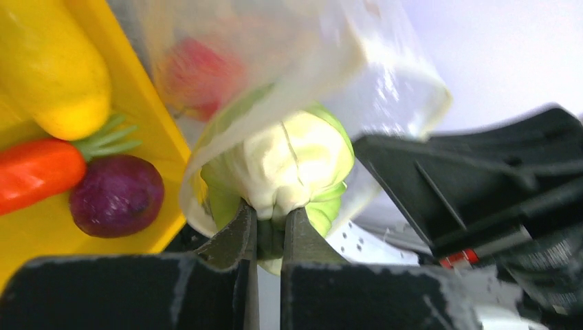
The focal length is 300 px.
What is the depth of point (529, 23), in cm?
40.0
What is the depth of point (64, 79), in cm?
19.2
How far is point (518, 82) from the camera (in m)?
0.436
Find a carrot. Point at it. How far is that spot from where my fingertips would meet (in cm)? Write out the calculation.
Where the fingertips would meet: pixel (278, 201), depth ≈ 14.9 cm
Carrot: pixel (43, 164), depth ≈ 20.4 cm
Forward = object depth - fingertip depth = 20.4 - 14.9 = 5.5 cm
Right of the fingertips ≈ -16.6 cm
Down from the fingertips ≈ -1.9 cm
Distance = √(forward² + right² + down²) = √(5.5² + (-16.6)² + (-1.9)²) = 17.6 cm
